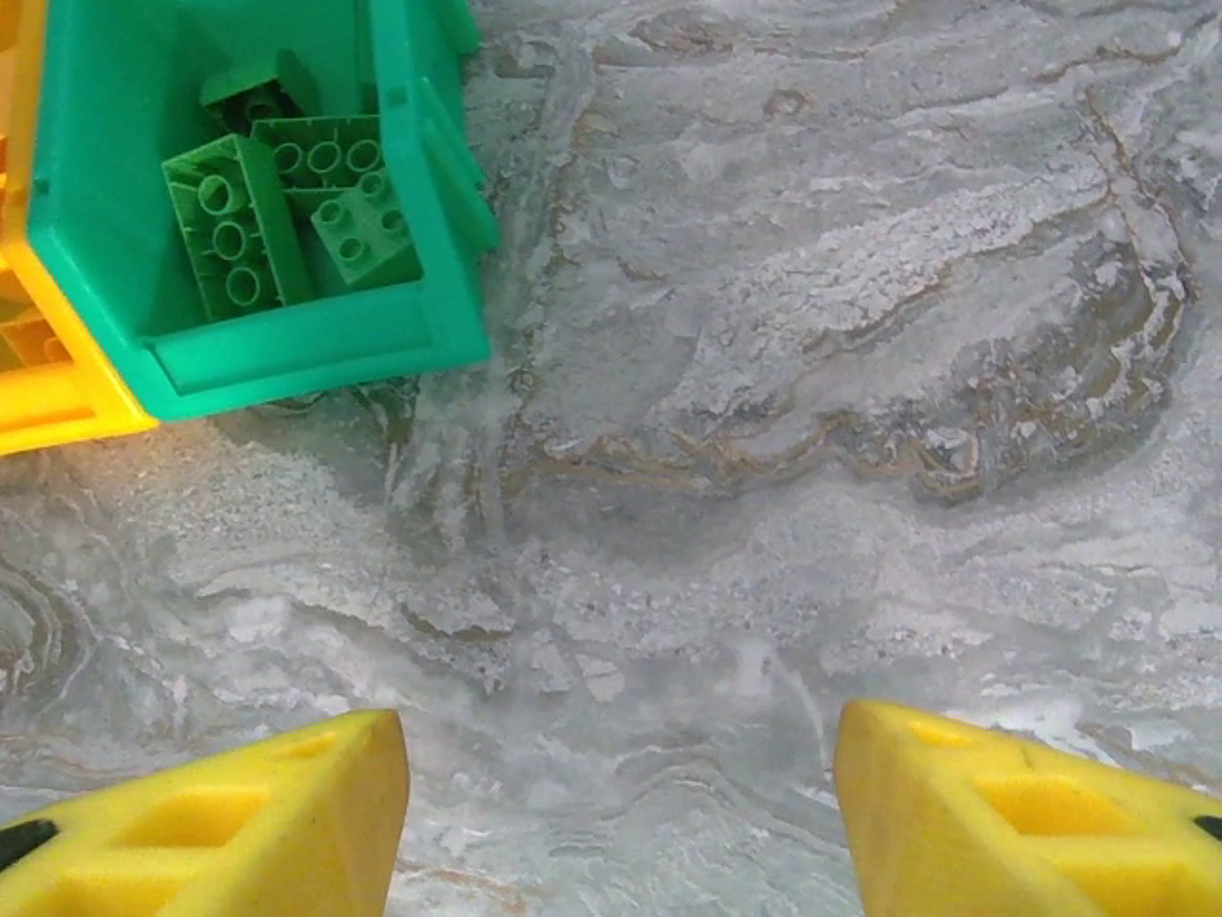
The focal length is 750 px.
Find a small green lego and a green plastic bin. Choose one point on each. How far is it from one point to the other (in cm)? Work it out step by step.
Small green lego: pixel (226, 195), depth ≈ 26.1 cm
Green plastic bin: pixel (128, 62), depth ≈ 24.6 cm
Difference in the image plane ≈ 4.7 cm
Depth difference = 26.1 - 24.6 = 1.5 cm
Distance = √(difference in the image plane² + depth difference²) = √(4.7² + 1.5²) = 4.9 cm
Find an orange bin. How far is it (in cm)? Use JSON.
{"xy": [62, 390], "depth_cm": 23.9}
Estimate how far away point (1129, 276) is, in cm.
22.6
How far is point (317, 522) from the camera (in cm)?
26.5
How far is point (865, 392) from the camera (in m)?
0.235
